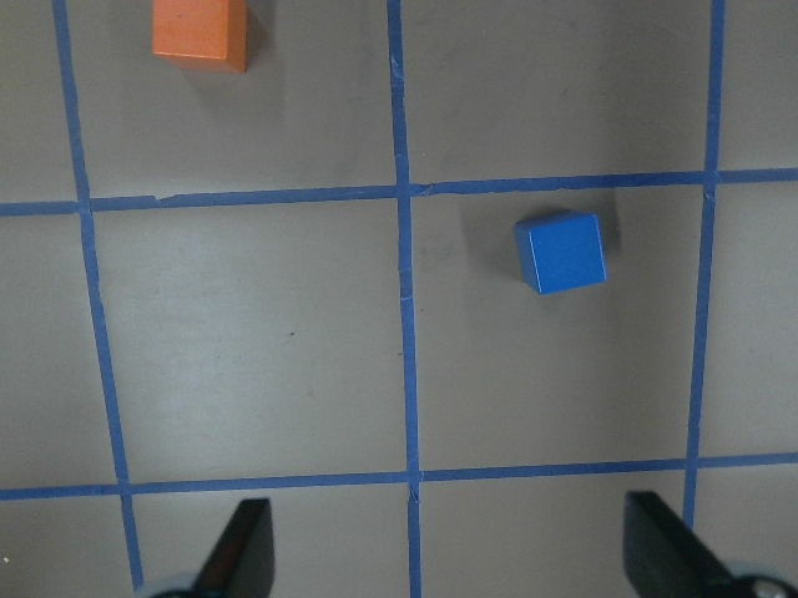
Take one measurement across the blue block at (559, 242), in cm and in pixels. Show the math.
Real size: about 5.4 cm
Endpoints: (554, 215), (568, 288)
Apparent size = sqrt((568 - 554)^2 + (288 - 215)^2) = 74 px
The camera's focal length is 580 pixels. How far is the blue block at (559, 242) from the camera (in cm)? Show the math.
Depth = focal length * real size / apparent size = 580 * 5.4 / 74 = 42.3 cm
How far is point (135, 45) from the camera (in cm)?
42.4
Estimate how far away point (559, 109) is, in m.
0.438
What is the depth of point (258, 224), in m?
0.451
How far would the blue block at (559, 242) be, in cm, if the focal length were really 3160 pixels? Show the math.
Depth = focal length * real size / apparent size = 3160 * 5.4 / 74 = 230.6 cm
